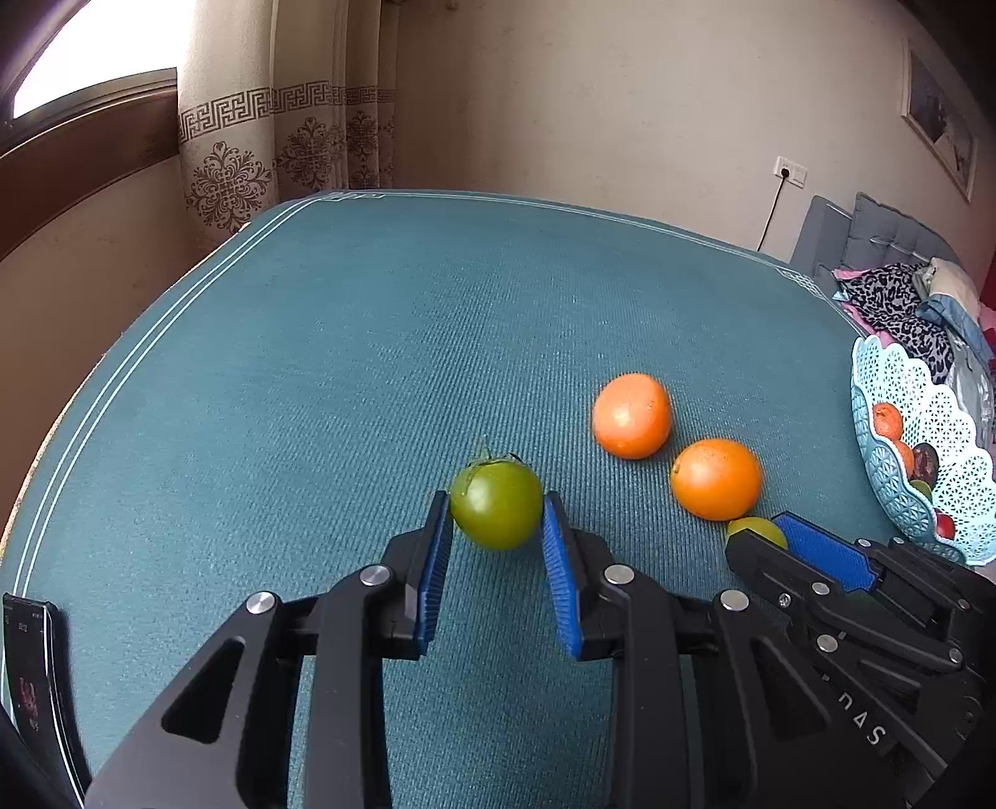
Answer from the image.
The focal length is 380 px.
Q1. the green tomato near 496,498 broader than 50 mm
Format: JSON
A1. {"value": false}

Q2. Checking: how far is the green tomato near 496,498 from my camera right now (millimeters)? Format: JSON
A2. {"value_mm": 112}

